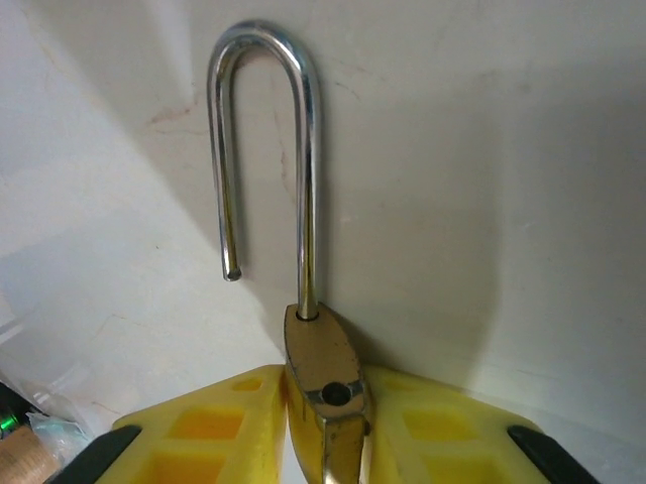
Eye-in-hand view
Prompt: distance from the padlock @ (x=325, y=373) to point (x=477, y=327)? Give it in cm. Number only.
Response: 2.8

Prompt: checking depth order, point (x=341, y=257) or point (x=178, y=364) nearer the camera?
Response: point (x=341, y=257)

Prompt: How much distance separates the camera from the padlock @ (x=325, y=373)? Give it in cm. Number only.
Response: 7.2

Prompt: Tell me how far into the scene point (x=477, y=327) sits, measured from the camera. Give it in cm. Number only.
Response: 6.8

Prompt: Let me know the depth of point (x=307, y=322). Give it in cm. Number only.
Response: 8.2

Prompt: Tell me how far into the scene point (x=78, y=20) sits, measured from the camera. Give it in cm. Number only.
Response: 8.6

